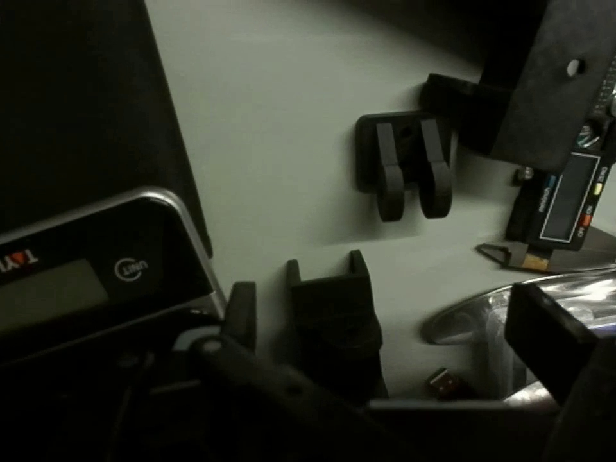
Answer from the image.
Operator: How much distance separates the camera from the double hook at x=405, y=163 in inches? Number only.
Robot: 8.0
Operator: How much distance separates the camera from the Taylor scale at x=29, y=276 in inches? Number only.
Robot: 7.4
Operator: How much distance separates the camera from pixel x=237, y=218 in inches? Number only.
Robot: 8.7
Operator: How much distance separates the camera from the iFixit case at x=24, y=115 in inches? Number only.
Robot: 6.8
